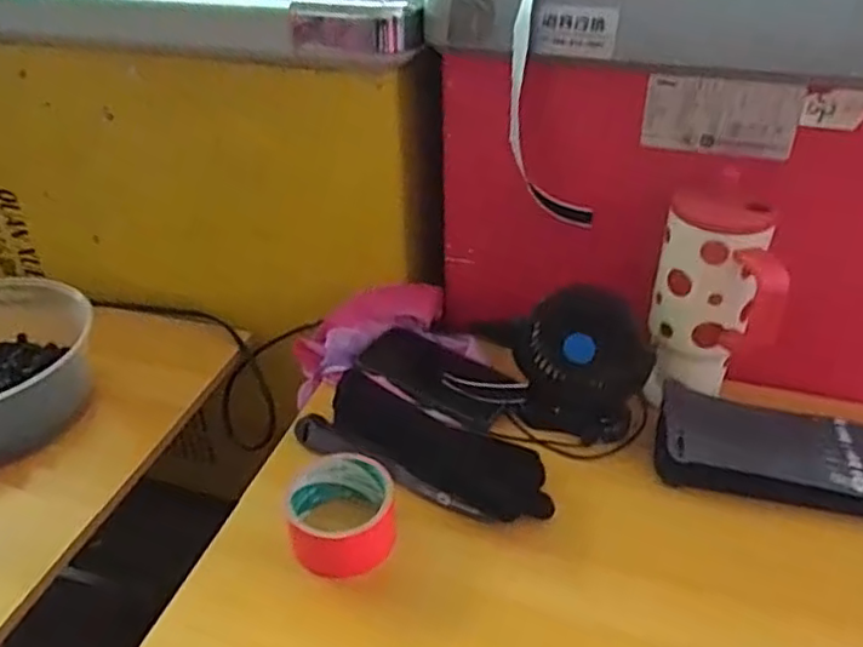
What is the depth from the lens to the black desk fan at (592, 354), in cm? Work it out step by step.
Opposite edges: (584, 284), (584, 441)
Actual span across the line of sight ≈ 14.6 cm
Span in the image = 441 − 284 = 157 px
Focal length ≈ 730 px
Depth = focal length × actual span ÷ span in the image = 730 × 14.6 ÷ 157 = 67.9 cm
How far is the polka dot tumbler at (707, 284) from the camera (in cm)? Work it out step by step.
Opposite edges: (735, 167), (692, 389)
Actual span across the line of sight ≈ 20.4 cm
Span in the image = √((735 − 692)² + (389 − 167)²) = 226 px
Depth = focal length × actual span ÷ span in the image = 730 × 20.4 ÷ 226 = 65.9 cm
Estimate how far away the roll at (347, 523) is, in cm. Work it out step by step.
Opposite edges: (340, 453), (340, 578)
Actual span across the line of sight ≈ 10.0 cm
Span in the image = 578 − 453 = 125 px
Depth = focal length × actual span ÷ span in the image = 730 × 10.0 ÷ 125 = 58.4 cm
